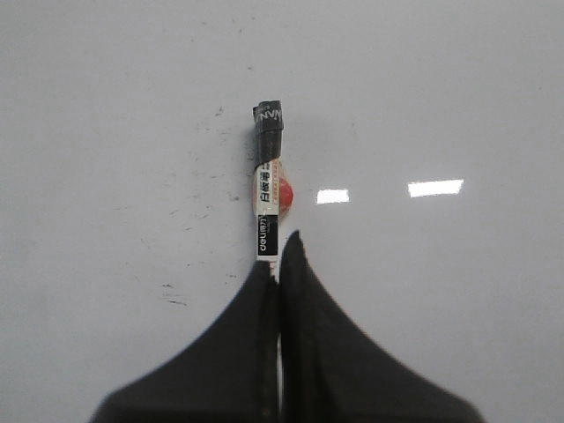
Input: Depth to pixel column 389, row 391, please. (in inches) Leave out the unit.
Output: 2.5
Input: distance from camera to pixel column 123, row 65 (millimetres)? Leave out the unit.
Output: 340
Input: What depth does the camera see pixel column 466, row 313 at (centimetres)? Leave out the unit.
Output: 31.2
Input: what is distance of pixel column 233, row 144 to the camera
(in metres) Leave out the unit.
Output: 0.332
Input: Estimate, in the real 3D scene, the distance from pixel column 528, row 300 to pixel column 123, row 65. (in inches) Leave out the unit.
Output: 13.7
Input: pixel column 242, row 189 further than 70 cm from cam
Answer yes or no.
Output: No
